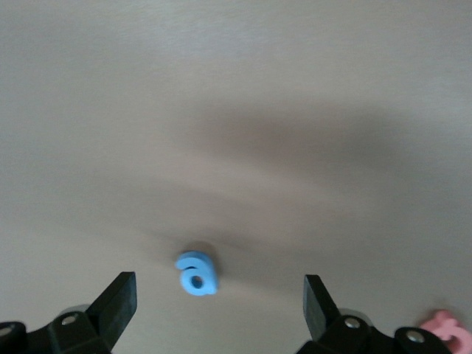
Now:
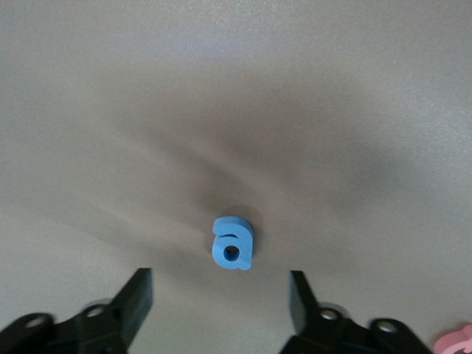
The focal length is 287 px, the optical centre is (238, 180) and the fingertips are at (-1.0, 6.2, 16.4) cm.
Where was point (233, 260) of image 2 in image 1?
[200, 287]
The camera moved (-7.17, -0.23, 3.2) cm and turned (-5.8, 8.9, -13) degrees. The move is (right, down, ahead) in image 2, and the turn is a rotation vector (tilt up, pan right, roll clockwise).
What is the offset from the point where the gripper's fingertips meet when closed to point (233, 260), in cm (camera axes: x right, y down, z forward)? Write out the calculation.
In image 1: (200, 287)
Lens distortion: small
Without the rotation = (200, 287) rotated by (5.8, -8.9, 13) degrees = (135, 242)
Disparity in x = 135 - 233 = -98 px
Pixels from centre = 135 - 238 = -103 px
Depth = (focal length * move right - pixels from centre * move ahead) / disparity = (287 * (-7.17) - (-103) * 3.2) / (-98) = (-2057.79 - (-329.6)) / (-98) = -1728.19 / (-98) = 17.6 cm
Right of the camera = (x - centre x) * depth / focal length = (233 - 238) * 17.6 / 287 = -0.3 cm
Down from the camera = (y - centre y) * depth / focal length = (260 - 180) * 17.6 / 287 = 4.9 cm
Offset = (right, down, depth) - fingertips = (-0.3, 4.9, 17.6) - (-1.0, 6.2, 16.4) = (0.7, -1.3, 1.2) cm
Between the fingers? maybe
